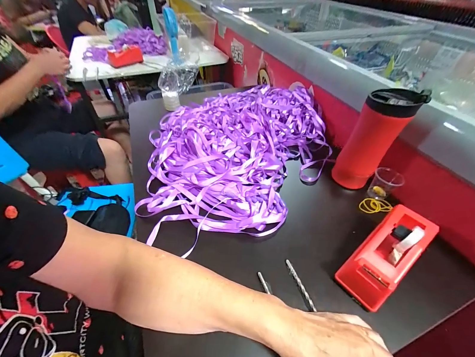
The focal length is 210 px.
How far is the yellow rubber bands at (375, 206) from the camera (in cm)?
41.1
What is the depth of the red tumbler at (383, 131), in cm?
38.8
